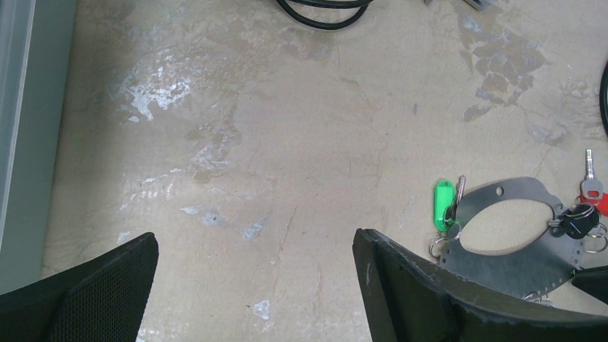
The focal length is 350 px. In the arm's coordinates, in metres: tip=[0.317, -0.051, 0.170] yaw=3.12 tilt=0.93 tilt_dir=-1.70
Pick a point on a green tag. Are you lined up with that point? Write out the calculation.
Green tag: pixel (444, 190)
Spot straight below the gripper: (242, 219)
Offset right in the picture ≈ 0.192 m
Offset up in the picture ≈ 0.027 m
Picture right, in the arm's axes = (cos(yaw), sin(yaw)) = (cos(3.12), sin(3.12)) = (-1.000, 0.022)
Picture up, in the arm's axes = (-sin(yaw), cos(yaw)) = (-0.022, -1.000)
Move = offset right · picture right + offset up · picture up = 0.192 · (-1.000, 0.022) + 0.027 · (-0.022, -1.000) = (-0.193, -0.023) m
Target = tip + move = (0.317, -0.051) + (-0.193, -0.023) = (0.124, -0.074) m
Length of the move = √((-0.193)² + (-0.023)²) = 0.194 m
Lined up (within 0.02 m)? 0.194 ≥ 0.02, so no
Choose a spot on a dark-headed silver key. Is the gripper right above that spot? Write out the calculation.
Dark-headed silver key: pixel (592, 186)
Spot straight below the gripper: (242, 219)
Offset right in the picture ≈ 0.365 m
Offset up in the picture ≈ 0.034 m
Picture right, in the arm's axes = (cos(yaw), sin(yaw)) = (cos(3.12), sin(3.12)) = (-1.000, 0.022)
Picture up, in the arm's axes = (-sin(yaw), cos(yaw)) = (-0.022, -1.000)
Move = offset right · picture right + offset up · picture up = 0.365 · (-1.000, 0.022) + 0.034 · (-0.022, -1.000) = (-0.366, -0.026) m
Target = tip + move = (0.317, -0.051) + (-0.366, -0.026) = (-0.049, -0.077) m
Length of the move = √((-0.366)² + (-0.026)²) = 0.367 m
Lined up (within 0.02 m)? 0.367 ≥ 0.02, so no
